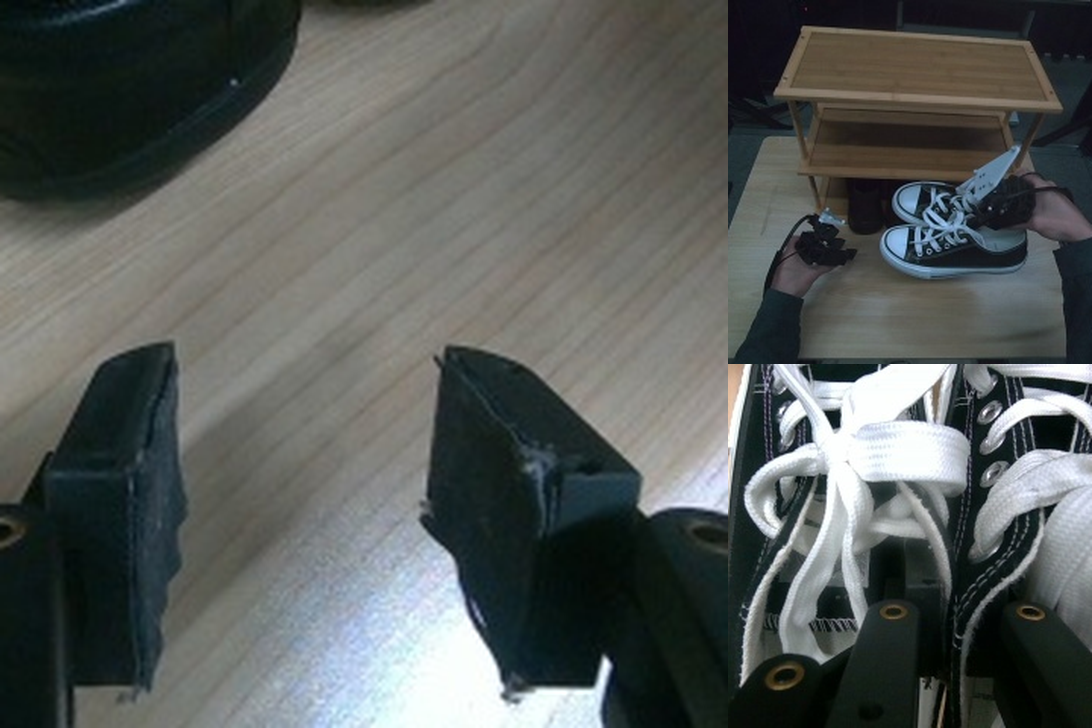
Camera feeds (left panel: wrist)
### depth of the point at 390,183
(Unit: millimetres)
177 millimetres

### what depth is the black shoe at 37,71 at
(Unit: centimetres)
11.1 centimetres

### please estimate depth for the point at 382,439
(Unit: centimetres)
15.6 centimetres

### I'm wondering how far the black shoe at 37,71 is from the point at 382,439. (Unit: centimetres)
9.2 centimetres

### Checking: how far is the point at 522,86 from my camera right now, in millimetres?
198 millimetres

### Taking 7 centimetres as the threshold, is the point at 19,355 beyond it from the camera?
yes

